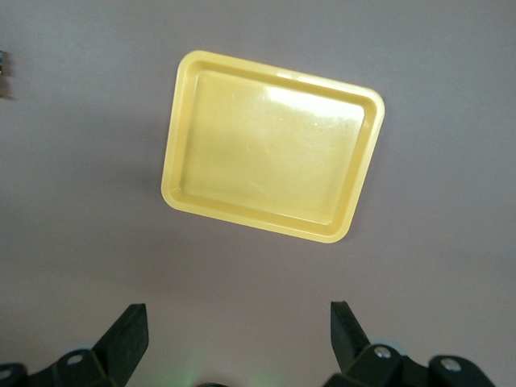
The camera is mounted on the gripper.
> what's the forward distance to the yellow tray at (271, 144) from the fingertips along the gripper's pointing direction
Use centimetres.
38.6 cm forward.
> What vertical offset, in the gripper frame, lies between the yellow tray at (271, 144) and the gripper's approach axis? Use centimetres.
A correction of 10.2 cm up.
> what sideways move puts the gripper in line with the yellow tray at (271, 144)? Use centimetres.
It's 3.4 cm right.
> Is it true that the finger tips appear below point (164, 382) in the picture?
No.
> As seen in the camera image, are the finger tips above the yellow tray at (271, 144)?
No.
